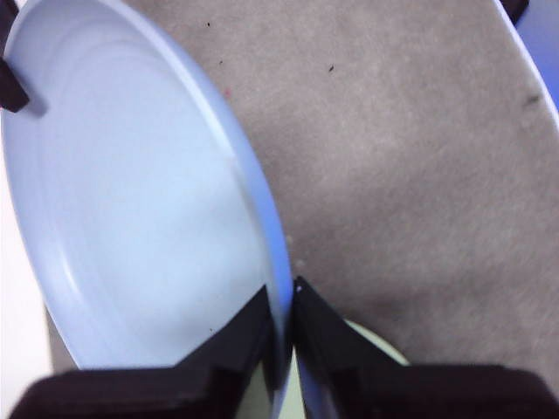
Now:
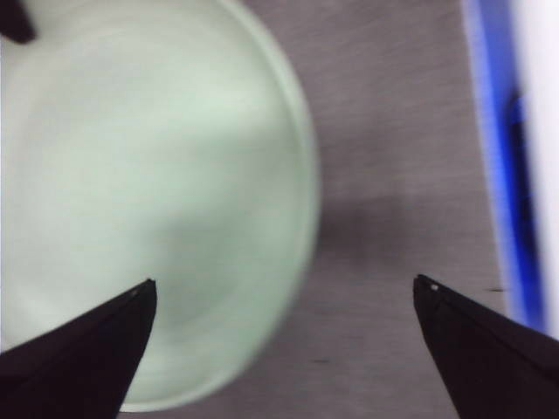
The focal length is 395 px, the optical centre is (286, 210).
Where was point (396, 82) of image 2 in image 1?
[474, 217]
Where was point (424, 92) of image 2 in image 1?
[513, 224]
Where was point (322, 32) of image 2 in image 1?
[374, 176]
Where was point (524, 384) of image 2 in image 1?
on the gripper
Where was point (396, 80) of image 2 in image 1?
[475, 215]
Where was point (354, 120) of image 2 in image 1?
[436, 264]
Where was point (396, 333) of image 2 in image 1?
out of view
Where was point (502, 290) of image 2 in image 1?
out of view
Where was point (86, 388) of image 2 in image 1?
on the gripper
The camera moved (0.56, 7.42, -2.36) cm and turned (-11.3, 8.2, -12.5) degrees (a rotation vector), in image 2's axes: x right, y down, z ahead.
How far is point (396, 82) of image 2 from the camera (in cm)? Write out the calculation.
Match in image 1: (474, 217)
Lens distortion: small
Corrected for the turn = (474, 217) rotated by (11.3, -8.2, 12.5) degrees = (413, 174)
Disparity in y = 174 - 82 = 92 px
Pixels from centre = 174 - 210 = -36 px
Depth = (focal length * move down - pixels from centre * move ahead) / disparity = (395 * 7.42 - (-36) * (-2.36)) / 92 = (2930.9 - 84.96) / 92 = 2845.94 / 92 = 30.9 cm
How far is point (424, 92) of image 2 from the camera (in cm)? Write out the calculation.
Match in image 1: (513, 224)
Lens distortion: small
Corrected for the turn = (513, 224) rotated by (11.3, -8.2, 12.5) degrees = (444, 188)
Disparity in y = 188 - 92 = 96 px
Pixels from centre = 188 - 210 = -22 px
Depth = (focal length * move down - pixels from centre * move ahead) / disparity = (395 * 7.42 - (-22) * (-2.36)) / 96 = (2930.9 - 51.92) / 96 = 2878.98 / 96 = 30.0 cm
